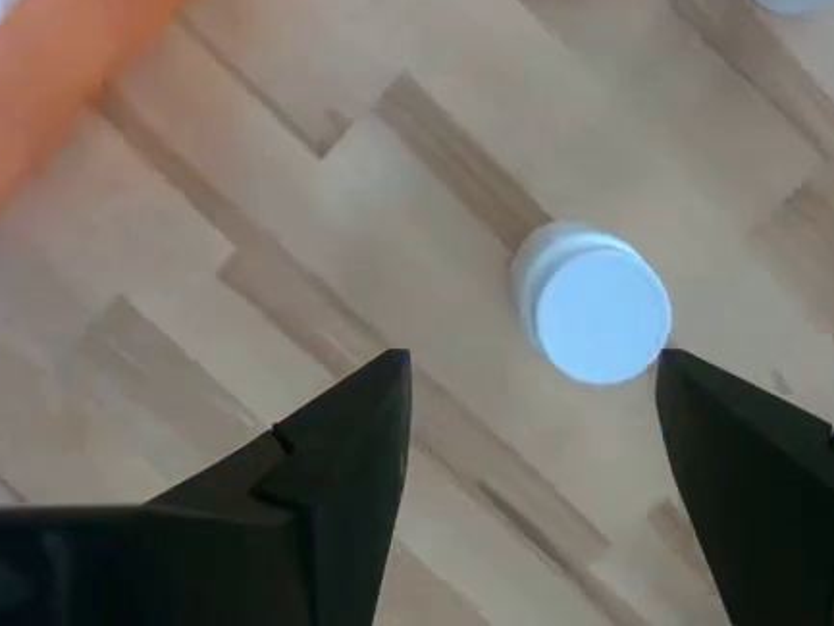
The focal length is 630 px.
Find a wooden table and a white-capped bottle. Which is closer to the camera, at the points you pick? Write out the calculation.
Wooden table: at (262, 299), depth: about 23.1 cm
White-capped bottle: at (594, 305), depth: about 16.0 cm
Depths: 16.0 < 23.1
Closer to the camera: white-capped bottle
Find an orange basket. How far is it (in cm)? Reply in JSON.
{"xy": [51, 76], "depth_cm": 18.3}
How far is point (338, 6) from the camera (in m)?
0.215
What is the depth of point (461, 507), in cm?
24.6
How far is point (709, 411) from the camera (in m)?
0.086
